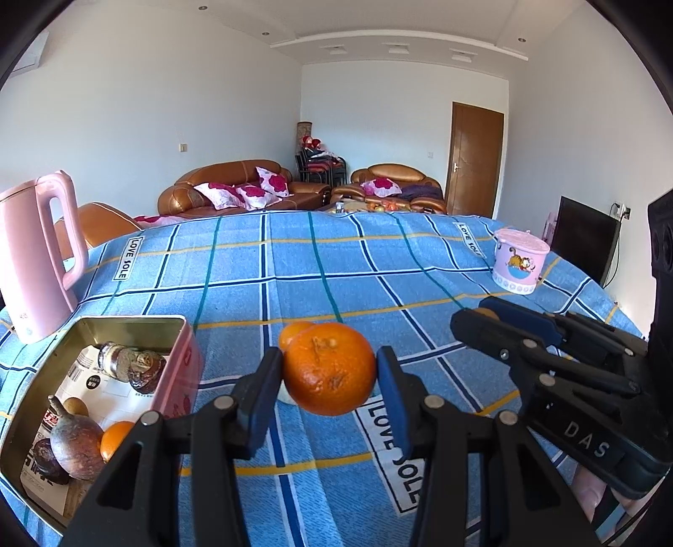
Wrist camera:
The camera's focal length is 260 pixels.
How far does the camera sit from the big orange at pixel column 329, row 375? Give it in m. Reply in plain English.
Roughly 0.10 m.
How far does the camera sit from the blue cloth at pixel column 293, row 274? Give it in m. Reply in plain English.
Roughly 0.34 m.
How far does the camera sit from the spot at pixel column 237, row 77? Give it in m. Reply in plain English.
Roughly 2.33 m.
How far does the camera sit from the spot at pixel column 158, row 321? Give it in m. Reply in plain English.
Roughly 0.19 m.
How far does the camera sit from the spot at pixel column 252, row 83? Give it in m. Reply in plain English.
Roughly 2.58 m.
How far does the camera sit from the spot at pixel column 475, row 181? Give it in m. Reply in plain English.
Roughly 3.43 m.
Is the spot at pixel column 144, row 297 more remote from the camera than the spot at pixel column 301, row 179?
No
